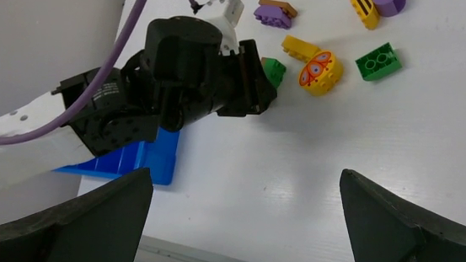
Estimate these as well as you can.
With y measured downward from the top of the image, whose center has the higher y number, the glossy purple brick @ (271, 16) or the green brick @ (378, 64)? Answer: The green brick.
Sweeping a vertical line from the image's left edge toward its right, would it reach the glossy purple brick @ (271, 16) before the green brick @ (378, 64)? Answer: Yes.
Reading the picture like a line of English text, which of the green brick @ (378, 64) or the glossy purple brick @ (271, 16) would you reach last? Answer: The green brick.
Viewing this photo on a small screen that starts at the top and scrolls down, which of the green brick @ (378, 64) or the glossy purple brick @ (271, 16) comes into view first? Answer: The glossy purple brick.
